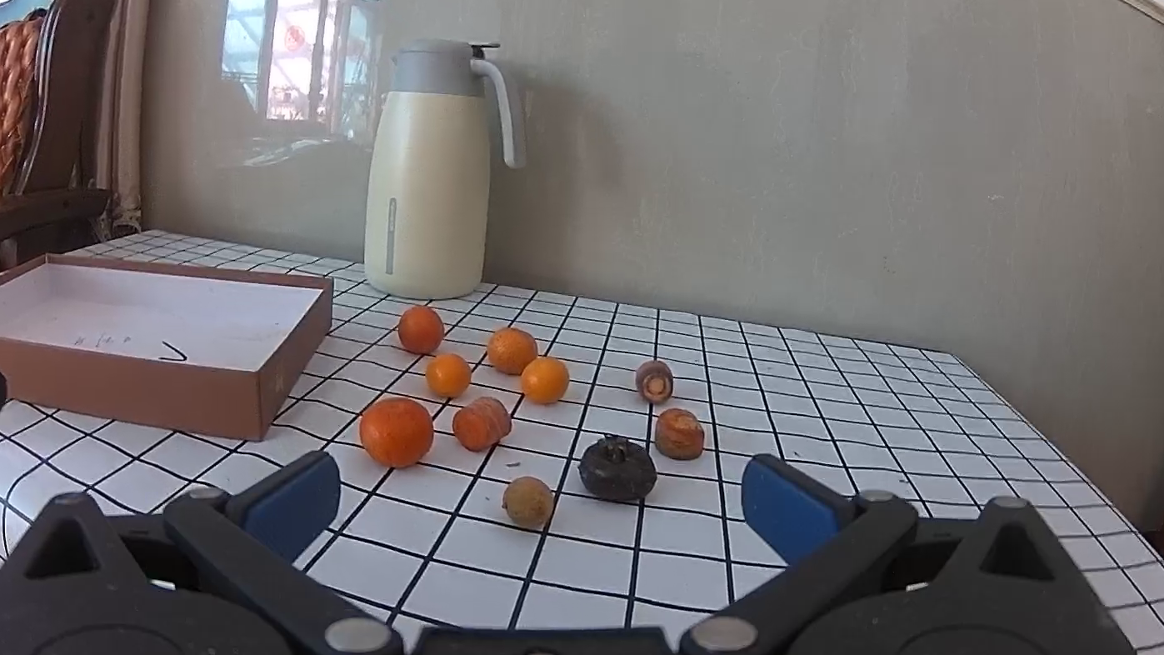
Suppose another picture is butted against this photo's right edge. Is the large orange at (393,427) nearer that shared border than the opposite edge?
no
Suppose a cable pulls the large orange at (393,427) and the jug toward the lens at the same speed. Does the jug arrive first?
no
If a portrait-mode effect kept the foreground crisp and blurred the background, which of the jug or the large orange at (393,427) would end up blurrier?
the jug
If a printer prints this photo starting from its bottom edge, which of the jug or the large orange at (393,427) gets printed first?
the large orange
